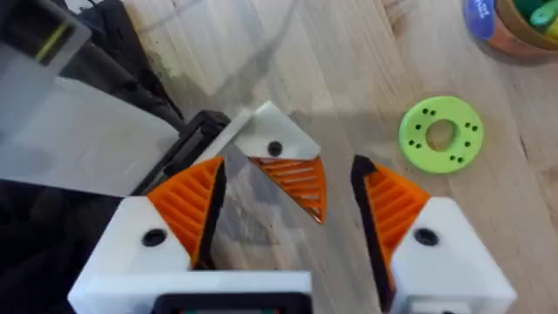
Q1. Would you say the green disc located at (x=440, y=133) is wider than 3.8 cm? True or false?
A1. True

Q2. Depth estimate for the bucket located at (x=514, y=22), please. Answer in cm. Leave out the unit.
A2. 27.1

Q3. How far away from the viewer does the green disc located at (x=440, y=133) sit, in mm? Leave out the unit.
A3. 375

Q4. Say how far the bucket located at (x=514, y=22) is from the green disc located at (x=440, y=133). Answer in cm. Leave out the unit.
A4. 13.7

